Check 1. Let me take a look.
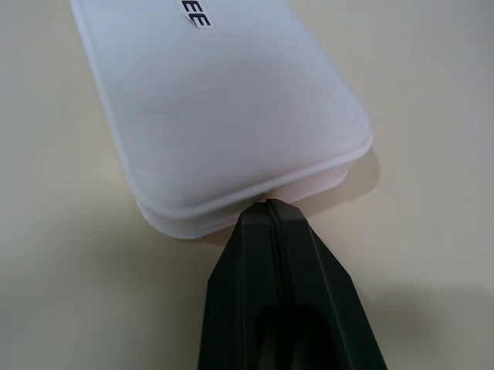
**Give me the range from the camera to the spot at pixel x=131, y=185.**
3.3in from the camera.

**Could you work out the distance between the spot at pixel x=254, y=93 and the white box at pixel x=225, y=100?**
0.4in

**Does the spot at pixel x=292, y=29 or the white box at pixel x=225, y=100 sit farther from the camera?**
Looks like the spot at pixel x=292, y=29.

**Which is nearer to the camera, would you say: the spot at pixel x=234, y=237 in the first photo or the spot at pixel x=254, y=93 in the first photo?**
The nearer one is the spot at pixel x=234, y=237 in the first photo.

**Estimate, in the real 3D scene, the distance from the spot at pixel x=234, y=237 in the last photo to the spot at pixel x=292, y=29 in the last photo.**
Around 3.5in, point to point.

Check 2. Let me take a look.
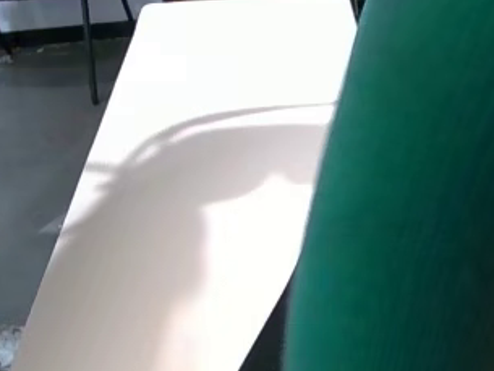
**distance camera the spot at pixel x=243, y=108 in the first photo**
Somewhere near 3.7in.

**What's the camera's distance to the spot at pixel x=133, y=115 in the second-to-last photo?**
Maybe 3.5in.

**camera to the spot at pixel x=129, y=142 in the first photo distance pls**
It's 3.4in away.

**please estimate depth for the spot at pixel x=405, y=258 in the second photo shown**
It's about 1.9in away.

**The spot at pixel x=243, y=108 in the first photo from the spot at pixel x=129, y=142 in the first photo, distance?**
~1.4in

